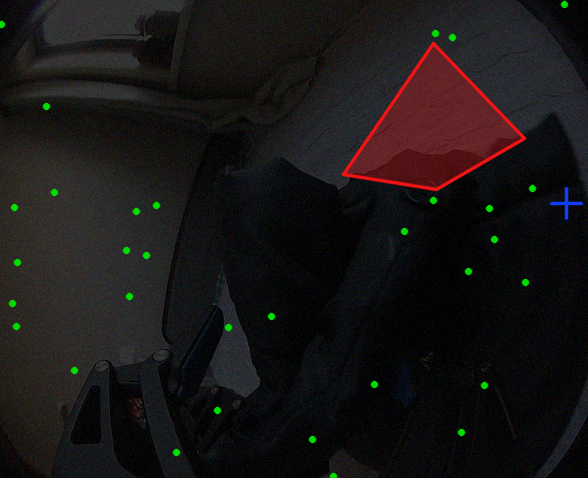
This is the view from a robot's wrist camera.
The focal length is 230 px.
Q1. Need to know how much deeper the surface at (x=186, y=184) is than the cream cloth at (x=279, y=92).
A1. 37.4 centimetres.

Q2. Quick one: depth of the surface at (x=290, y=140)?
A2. 60.5 centimetres.

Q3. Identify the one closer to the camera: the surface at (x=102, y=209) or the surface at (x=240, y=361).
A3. The surface at (x=240, y=361).

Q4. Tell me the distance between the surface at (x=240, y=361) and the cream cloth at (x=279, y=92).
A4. 88.2 centimetres.

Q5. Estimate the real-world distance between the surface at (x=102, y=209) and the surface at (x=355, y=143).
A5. 117.8 centimetres.

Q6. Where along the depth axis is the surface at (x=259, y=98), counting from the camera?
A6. 72.4 centimetres.

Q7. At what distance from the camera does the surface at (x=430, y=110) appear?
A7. 19.5 centimetres.

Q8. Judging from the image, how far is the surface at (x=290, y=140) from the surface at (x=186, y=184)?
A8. 68.5 centimetres.

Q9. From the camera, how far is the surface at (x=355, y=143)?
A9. 32.9 centimetres.

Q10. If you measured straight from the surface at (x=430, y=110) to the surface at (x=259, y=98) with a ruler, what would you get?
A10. 73.5 centimetres.

